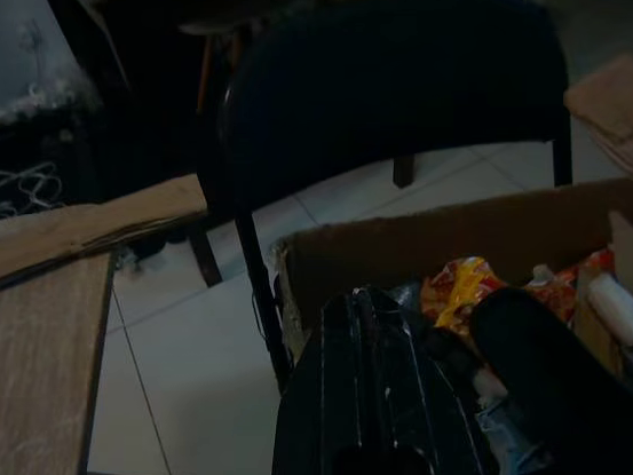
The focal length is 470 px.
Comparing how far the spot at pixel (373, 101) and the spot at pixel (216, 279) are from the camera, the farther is the spot at pixel (216, 279).
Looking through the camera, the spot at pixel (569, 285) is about 52.2 centimeters away.
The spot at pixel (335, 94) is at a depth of 52.7 centimeters.
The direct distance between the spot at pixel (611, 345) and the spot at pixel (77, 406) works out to 48.3 centimeters.
